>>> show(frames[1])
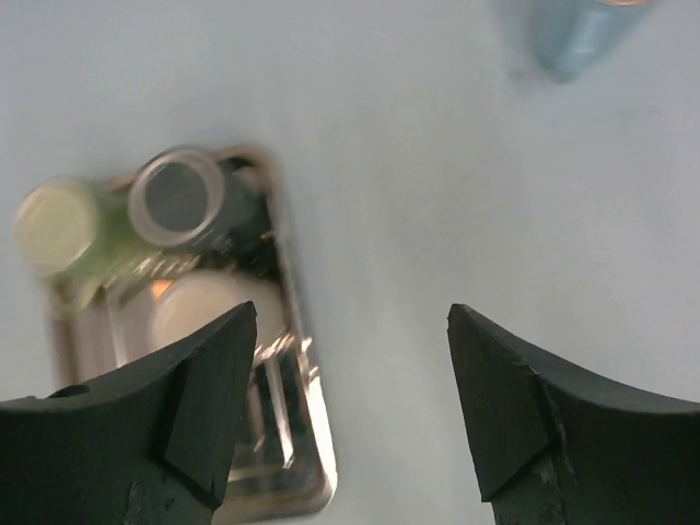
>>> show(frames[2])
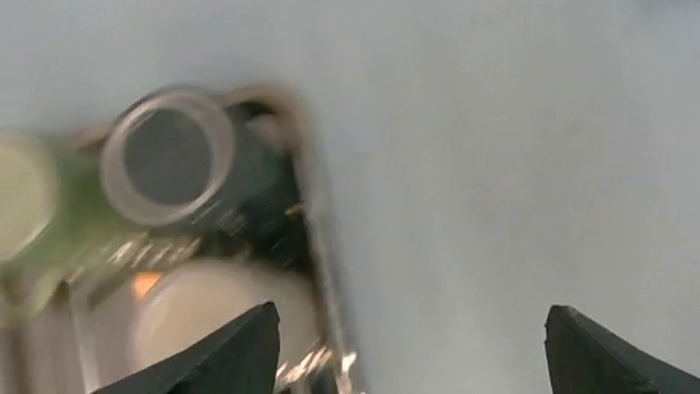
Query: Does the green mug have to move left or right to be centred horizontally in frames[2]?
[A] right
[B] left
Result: A
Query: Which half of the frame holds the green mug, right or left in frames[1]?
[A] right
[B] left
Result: B
